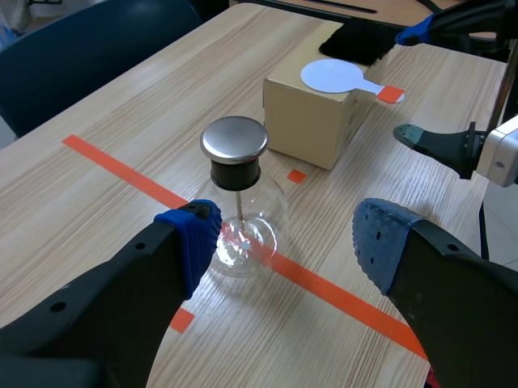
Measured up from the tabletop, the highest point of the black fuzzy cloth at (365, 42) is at 117 millimeters.
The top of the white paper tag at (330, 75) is 108 millimeters above the tabletop.
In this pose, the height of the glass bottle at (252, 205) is 155 millimeters.
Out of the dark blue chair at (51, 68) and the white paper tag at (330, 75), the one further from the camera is the dark blue chair.
